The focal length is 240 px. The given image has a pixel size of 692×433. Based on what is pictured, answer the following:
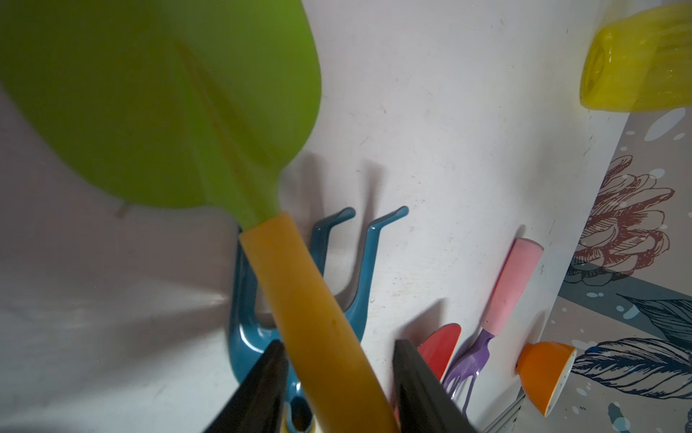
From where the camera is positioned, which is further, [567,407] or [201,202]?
[567,407]

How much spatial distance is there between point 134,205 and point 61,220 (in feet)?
0.052

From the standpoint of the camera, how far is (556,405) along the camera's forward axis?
20.88 inches

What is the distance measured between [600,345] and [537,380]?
231 millimetres

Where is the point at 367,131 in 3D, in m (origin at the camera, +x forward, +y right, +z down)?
(0.115, 0.012, -0.035)

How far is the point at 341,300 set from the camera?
0.135 meters

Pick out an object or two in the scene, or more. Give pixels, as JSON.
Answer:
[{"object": "green trowel", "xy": [160, 105]}]

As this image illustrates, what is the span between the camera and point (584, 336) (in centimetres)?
51.3

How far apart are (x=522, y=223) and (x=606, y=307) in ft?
1.448

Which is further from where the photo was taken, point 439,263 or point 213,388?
point 439,263

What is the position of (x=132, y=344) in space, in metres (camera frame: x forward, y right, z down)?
(0.082, -0.071, 0.042)

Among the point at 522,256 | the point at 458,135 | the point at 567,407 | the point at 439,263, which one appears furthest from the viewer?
the point at 567,407

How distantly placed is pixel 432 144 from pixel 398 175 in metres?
0.031

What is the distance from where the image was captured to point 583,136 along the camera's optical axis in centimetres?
32.4

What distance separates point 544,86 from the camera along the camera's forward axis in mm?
215

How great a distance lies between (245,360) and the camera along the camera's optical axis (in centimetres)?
10.5

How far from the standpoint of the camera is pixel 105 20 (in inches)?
2.37

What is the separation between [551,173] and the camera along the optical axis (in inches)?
11.27
